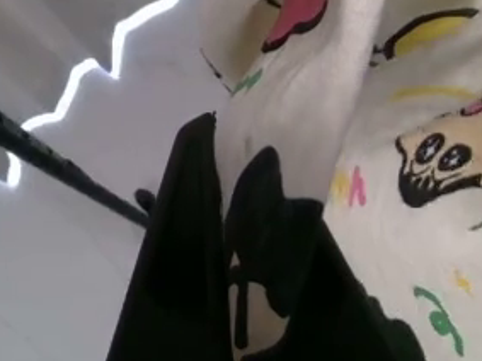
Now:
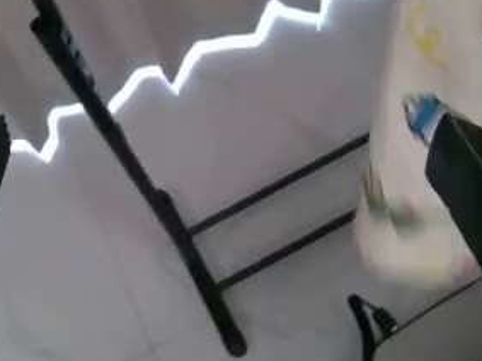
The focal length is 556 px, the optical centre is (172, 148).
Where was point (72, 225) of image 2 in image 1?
[60, 239]
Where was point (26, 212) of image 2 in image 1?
[13, 241]
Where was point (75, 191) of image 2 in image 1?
[52, 206]
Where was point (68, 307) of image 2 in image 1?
[83, 317]
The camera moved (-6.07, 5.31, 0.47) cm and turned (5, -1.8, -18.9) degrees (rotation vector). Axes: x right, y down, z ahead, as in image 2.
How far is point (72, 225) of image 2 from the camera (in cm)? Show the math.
In image 1: (60, 239)
Lens distortion: small
With the camera's turn undone = (60, 239) rotated by (-5, 1.8, 18.9) degrees = (45, 249)
Disparity in x = 45 - 72 = -27 px
Pixels from centre = 45 - 172 = -127 px
Depth = (focal length * move right - pixels from centre * move ahead) / disparity = (556 * (-6.07) - (-127) * 0.47) / (-27) = (-3374.92 - (-59.69)) / (-27) = -3315.23 / (-27) = 122.8 cm
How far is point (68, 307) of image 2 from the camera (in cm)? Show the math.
In image 1: (83, 317)
Lens distortion: small
With the camera's turn undone = (83, 317) rotated by (-5, 1.8, 18.9) degrees = (39, 333)
Disparity in x = 39 - 68 = -29 px
Pixels from centre = 39 - 172 = -133 px
Depth = (focal length * move right - pixels from centre * move ahead) / disparity = (556 * (-6.07) - (-133) * 0.47) / (-29) = (-3374.92 - (-62.51)) / (-29) = -3312.41 / (-29) = 114.2 cm
